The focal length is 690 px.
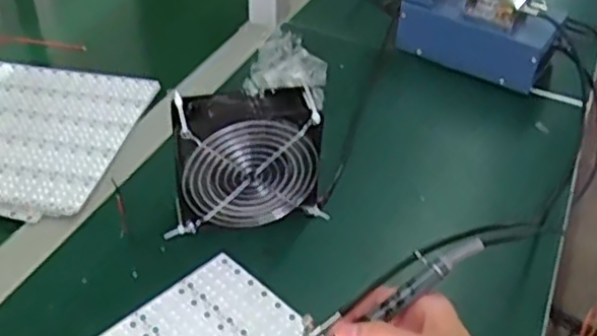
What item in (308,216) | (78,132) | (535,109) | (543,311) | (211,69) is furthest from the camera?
(211,69)

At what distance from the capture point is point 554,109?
0.780 metres

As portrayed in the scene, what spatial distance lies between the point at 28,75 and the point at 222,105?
0.346 m

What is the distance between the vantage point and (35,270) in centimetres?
56.5

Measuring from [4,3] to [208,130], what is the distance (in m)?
0.684

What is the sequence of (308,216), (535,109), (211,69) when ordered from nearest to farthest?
1. (308,216)
2. (535,109)
3. (211,69)

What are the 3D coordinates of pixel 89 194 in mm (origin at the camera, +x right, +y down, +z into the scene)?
(-187, 24, 630)

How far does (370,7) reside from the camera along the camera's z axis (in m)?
0.881

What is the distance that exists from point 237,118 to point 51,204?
190mm

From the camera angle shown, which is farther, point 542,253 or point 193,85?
point 193,85

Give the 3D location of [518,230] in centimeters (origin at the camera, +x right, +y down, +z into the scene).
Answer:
(18.3, 5.2, 56.4)

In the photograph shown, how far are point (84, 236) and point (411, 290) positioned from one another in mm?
292

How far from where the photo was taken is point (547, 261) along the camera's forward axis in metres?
0.554

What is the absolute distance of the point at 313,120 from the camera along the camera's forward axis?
21.82 inches

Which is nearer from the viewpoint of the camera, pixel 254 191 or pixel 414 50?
pixel 254 191

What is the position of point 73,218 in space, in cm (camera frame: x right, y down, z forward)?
(-19.4, 4.4, 60.7)

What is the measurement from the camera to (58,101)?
0.748 meters

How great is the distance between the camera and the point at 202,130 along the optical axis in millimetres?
563

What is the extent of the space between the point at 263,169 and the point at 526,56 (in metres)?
0.366

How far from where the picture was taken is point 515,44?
766 millimetres

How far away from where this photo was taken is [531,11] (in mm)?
787

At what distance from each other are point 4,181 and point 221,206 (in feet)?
0.671
